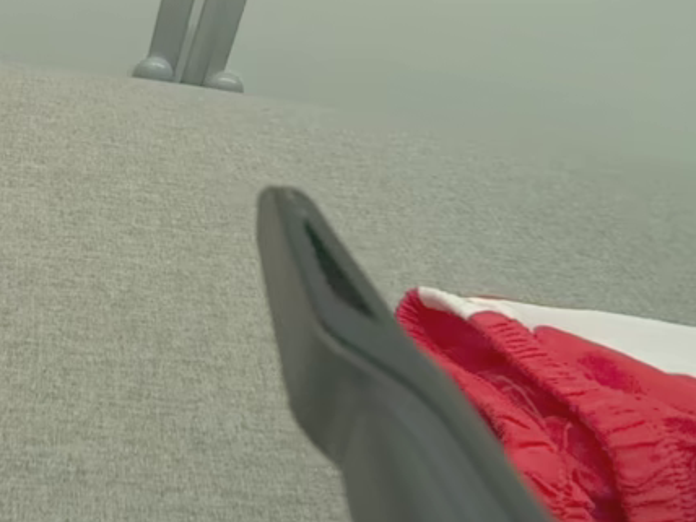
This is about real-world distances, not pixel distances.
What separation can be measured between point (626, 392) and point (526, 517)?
0.208 m

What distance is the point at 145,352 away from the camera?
0.266 metres

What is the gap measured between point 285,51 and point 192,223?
491 millimetres

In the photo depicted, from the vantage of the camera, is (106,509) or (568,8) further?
(568,8)

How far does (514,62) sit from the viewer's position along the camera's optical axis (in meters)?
0.873

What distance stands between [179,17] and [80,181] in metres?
0.457

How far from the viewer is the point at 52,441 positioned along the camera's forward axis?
22.7 centimetres

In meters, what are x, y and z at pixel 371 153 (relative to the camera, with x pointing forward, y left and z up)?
(0.445, -0.012, 0.058)

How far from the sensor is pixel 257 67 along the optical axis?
78.6cm

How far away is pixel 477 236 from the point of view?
0.404m

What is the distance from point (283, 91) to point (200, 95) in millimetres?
382

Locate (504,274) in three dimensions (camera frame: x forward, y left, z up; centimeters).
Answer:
(38.5, -6.4, -0.4)

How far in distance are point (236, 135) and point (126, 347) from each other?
17.4cm

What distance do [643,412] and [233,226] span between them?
0.510 ft

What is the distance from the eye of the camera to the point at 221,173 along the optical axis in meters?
0.372

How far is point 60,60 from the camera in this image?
0.718m

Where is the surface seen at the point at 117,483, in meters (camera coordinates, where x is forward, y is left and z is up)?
(0.227, 0.064, -0.064)

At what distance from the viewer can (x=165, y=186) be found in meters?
0.345

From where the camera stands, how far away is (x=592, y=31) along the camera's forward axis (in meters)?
0.879
